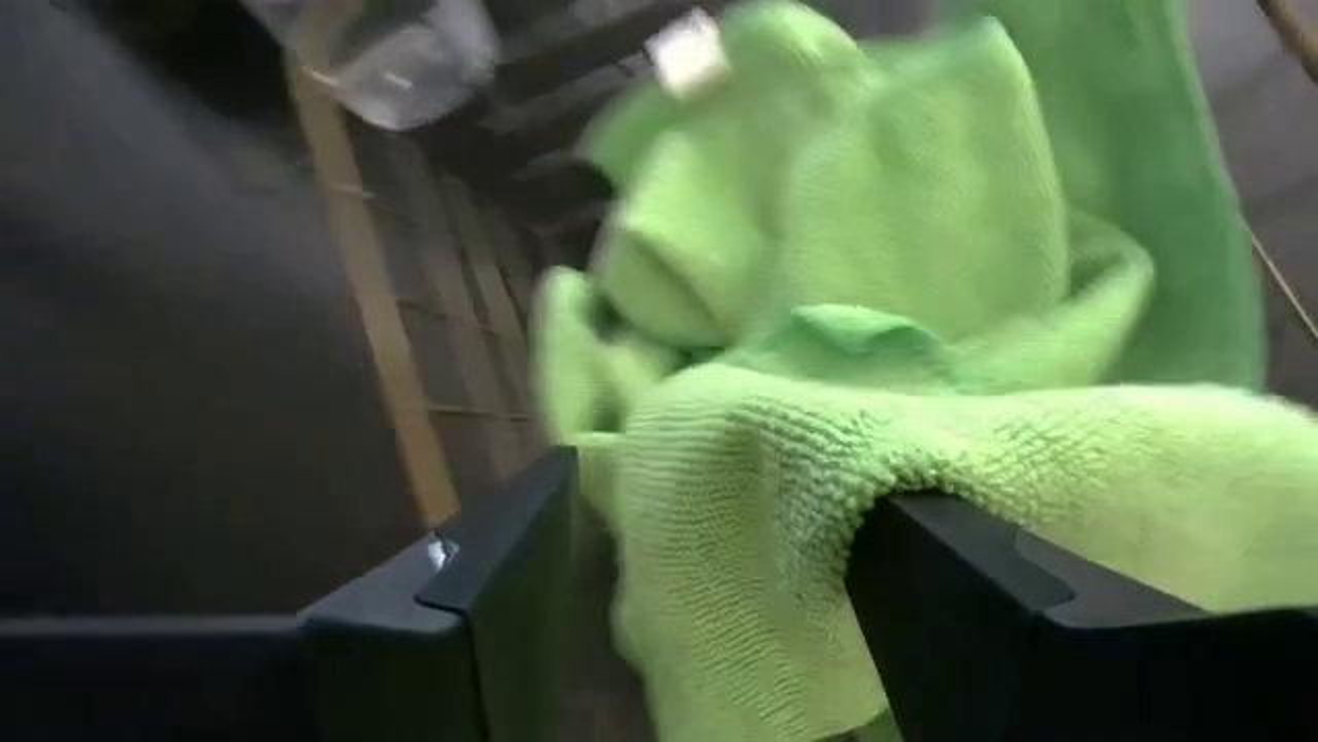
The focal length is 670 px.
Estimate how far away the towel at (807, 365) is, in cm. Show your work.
True span ~ 18.7 cm
Edges: (553, 436), (1247, 243)
Span in the image = sqrt((1247 - 553)**2 + (436 - 243)**2) = 720 px
Depth = focal length * true span / span in the image = 670 * 18.7 / 720 = 17.4 cm
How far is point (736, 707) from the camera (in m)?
0.116
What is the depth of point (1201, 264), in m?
0.168
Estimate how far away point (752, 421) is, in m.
0.101
